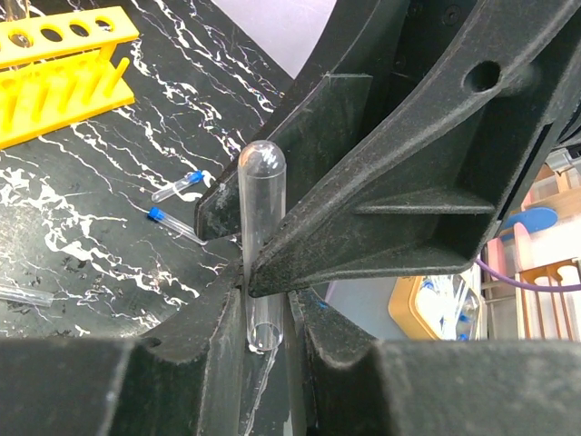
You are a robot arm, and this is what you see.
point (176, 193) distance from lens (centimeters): 52
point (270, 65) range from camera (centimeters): 76
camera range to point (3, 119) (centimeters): 39
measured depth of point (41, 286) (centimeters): 38
